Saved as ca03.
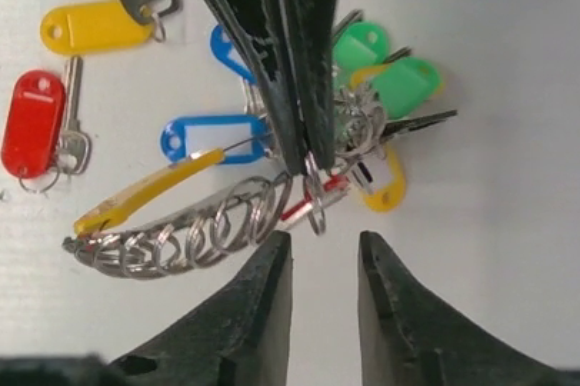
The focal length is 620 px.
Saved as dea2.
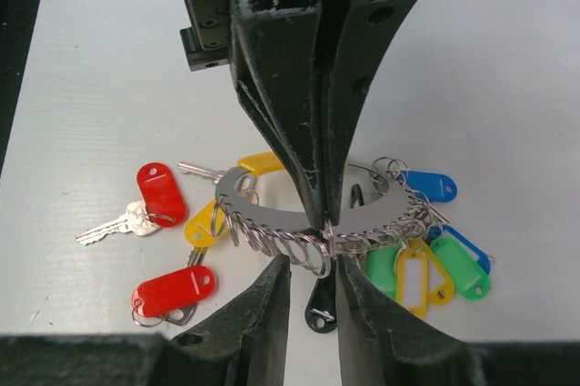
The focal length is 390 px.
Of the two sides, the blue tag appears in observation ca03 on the left.
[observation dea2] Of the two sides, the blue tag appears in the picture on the right.
